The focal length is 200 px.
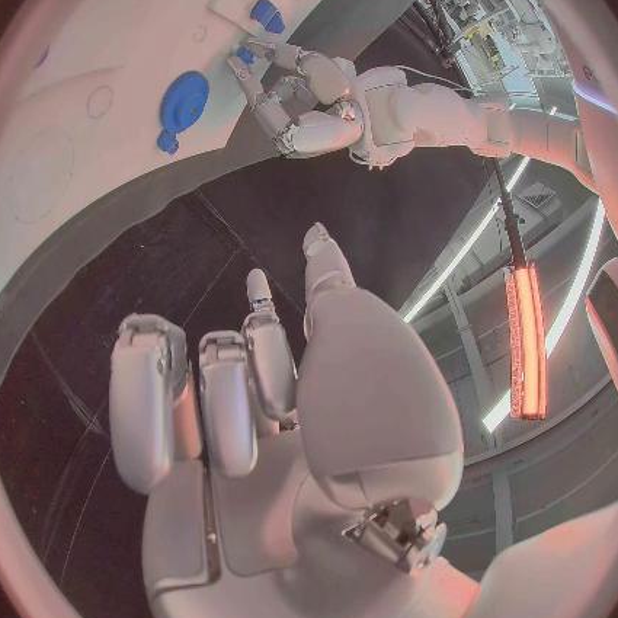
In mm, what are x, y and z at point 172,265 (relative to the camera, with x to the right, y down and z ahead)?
(-519, -133, 635)

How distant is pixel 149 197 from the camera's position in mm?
206

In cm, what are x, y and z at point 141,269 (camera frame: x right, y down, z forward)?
(-58.5, -11.1, 53.7)

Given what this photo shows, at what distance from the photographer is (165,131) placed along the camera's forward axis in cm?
14.9

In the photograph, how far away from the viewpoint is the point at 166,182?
22.5 centimetres

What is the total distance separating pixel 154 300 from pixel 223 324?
0.291 m

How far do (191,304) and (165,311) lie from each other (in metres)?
0.109

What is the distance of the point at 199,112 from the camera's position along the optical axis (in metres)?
0.160

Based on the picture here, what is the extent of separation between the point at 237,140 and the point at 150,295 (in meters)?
0.541

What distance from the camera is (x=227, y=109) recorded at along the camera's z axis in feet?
0.744

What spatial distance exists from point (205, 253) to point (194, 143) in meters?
0.589

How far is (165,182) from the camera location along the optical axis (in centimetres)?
22.1

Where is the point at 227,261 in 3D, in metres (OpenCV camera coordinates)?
(-0.366, -0.173, 0.829)

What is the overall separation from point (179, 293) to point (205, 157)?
1.710ft

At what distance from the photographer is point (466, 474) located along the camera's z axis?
123.8 cm

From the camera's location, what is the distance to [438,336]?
2.445 meters

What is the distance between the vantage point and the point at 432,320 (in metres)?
2.608
